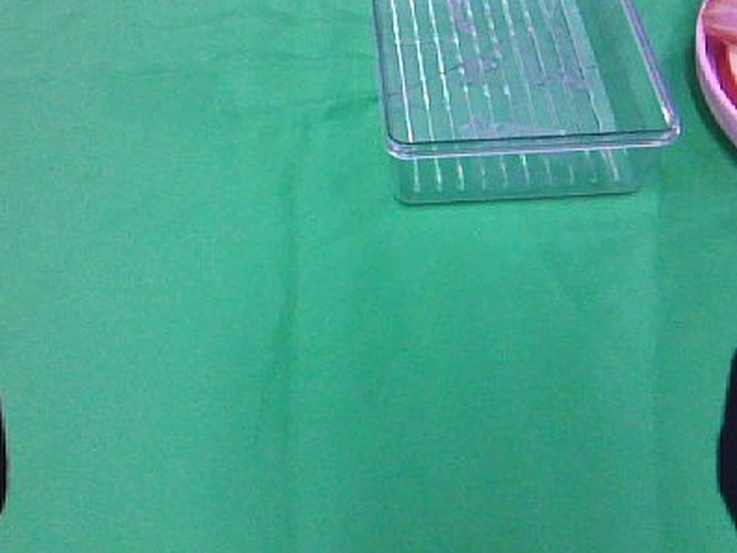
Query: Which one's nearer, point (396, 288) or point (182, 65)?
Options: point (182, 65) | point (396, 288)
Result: point (396, 288)
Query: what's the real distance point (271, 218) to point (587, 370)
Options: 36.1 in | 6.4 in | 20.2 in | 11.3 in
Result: 6.4 in
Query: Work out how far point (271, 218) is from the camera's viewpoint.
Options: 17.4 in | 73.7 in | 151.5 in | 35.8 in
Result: 17.4 in
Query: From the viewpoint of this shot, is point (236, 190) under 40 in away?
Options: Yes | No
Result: Yes
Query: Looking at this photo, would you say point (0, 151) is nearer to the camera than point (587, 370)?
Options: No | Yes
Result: No
